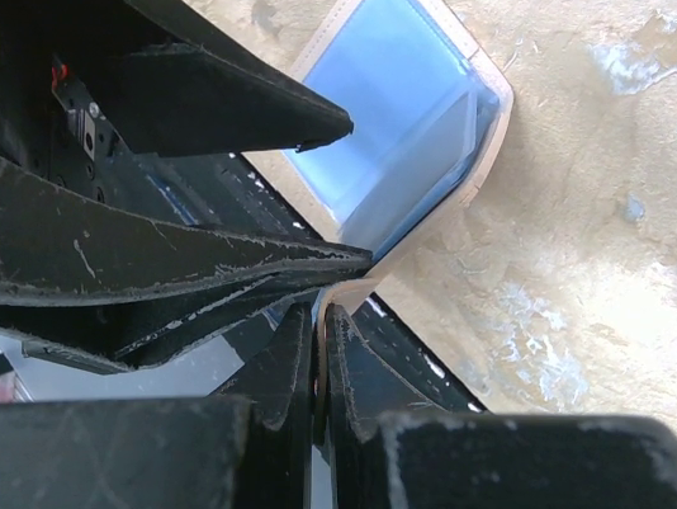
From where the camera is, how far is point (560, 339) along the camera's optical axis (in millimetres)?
203

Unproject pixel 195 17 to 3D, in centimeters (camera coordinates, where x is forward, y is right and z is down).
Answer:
(13.2, -3.8, -6.3)

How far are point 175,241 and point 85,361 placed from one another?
0.044 metres

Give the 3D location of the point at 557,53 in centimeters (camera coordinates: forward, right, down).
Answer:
(17.4, 7.6, -6.9)

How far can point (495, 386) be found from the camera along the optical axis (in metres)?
0.227

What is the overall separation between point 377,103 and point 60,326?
0.158m

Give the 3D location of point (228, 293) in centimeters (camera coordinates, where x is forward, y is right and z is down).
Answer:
(13.3, -2.9, 1.1)

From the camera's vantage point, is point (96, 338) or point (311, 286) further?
point (311, 286)

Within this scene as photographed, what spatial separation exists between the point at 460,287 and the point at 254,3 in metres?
0.169

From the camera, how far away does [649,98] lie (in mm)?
162

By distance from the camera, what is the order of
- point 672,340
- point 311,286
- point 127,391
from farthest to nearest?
point 127,391 → point 672,340 → point 311,286

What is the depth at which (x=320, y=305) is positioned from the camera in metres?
0.140

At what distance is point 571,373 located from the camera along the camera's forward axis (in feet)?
0.672

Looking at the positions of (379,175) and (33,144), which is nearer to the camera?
(33,144)

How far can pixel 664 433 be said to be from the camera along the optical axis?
3.3cm

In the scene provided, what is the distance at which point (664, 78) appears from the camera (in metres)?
0.158

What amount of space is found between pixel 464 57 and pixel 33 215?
165mm

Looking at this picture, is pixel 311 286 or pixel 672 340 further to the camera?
pixel 672 340

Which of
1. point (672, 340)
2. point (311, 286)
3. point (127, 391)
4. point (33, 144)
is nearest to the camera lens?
point (33, 144)

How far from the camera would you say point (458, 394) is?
0.784 ft

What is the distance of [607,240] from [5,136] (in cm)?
18.6

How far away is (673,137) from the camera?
16.1 centimetres
